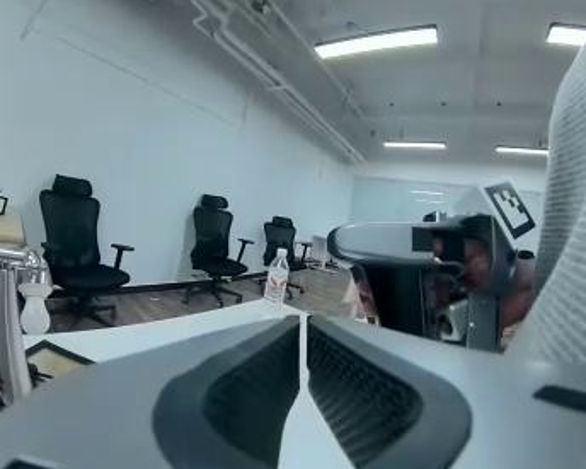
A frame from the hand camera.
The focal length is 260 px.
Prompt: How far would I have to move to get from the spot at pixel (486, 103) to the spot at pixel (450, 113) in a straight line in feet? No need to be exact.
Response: 2 ft

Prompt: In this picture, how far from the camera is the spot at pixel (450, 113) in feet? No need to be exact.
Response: 13 ft

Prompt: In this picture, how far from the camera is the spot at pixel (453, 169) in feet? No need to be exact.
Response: 15 ft

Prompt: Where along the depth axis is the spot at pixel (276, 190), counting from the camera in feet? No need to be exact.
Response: 13 ft

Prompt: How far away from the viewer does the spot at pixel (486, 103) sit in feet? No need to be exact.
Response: 11 ft

